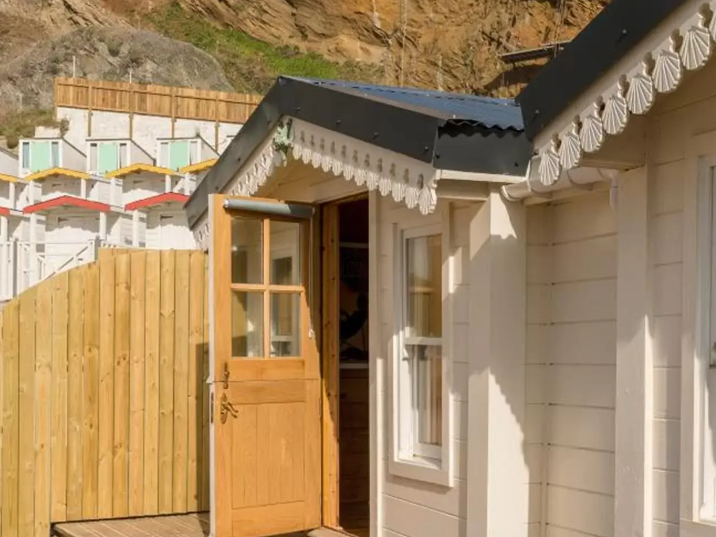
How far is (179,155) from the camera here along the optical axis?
2688 centimetres

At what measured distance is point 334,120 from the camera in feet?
18.7

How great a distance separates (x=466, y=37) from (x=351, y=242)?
2914 cm

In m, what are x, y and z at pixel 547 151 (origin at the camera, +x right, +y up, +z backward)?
(0.76, 0.46, -4.17)

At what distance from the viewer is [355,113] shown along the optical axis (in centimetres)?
547

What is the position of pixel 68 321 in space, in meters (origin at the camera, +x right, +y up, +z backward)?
(-2.12, -0.40, -7.61)

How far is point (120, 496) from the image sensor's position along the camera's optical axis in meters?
7.67

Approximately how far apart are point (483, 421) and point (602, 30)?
2050 mm

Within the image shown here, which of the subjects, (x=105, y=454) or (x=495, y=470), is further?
(x=105, y=454)

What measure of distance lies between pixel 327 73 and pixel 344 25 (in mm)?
1983

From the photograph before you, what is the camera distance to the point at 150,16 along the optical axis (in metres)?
43.7

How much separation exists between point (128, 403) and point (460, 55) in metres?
29.2

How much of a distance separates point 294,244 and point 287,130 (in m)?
0.93

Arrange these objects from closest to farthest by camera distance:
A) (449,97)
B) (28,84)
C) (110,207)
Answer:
(449,97), (110,207), (28,84)

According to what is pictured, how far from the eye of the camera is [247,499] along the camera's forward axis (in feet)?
21.4

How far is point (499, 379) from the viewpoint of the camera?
16.4ft

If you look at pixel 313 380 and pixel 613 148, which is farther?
pixel 313 380

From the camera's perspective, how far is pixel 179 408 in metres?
7.94

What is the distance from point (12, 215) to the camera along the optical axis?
24214 mm

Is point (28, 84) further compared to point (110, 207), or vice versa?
point (28, 84)

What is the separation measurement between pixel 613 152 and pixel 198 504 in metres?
5.02

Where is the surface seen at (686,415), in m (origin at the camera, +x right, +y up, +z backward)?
(1.25, -0.56, -3.82)

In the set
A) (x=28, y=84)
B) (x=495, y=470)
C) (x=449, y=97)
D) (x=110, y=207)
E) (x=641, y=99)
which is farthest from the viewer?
(x=28, y=84)
